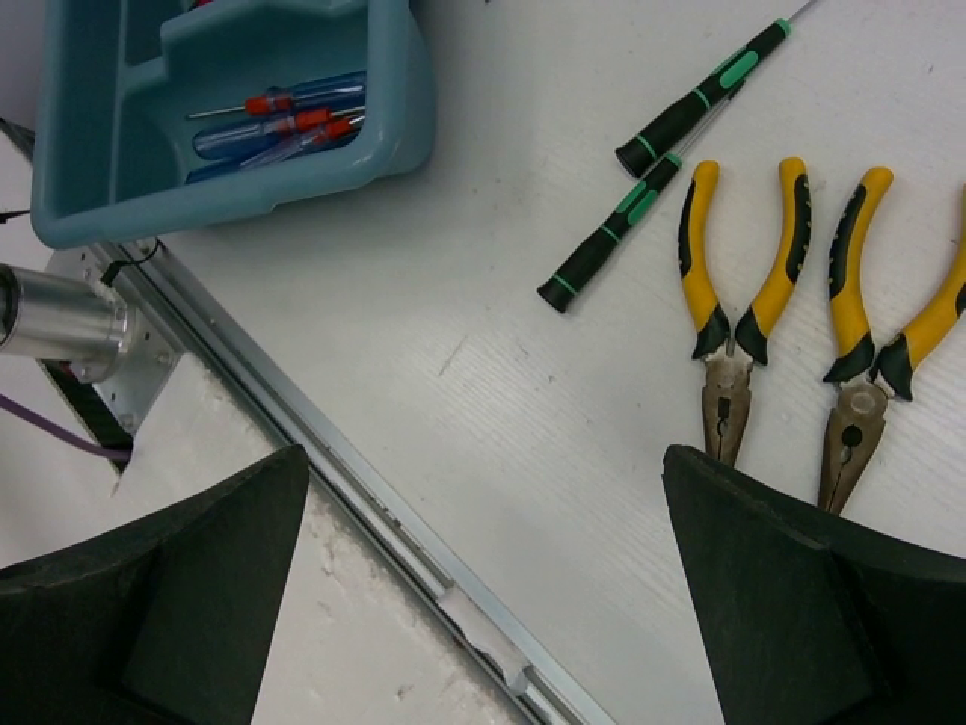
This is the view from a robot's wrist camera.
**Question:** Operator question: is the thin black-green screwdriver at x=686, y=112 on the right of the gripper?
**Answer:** yes

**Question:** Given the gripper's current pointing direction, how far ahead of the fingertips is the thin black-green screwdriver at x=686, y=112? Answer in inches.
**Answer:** 8.3 inches from the fingertips.

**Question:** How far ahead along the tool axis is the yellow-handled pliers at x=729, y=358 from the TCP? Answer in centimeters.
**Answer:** About 10.4 centimeters along the axis.

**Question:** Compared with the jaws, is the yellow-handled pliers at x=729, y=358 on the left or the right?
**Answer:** The answer is right.

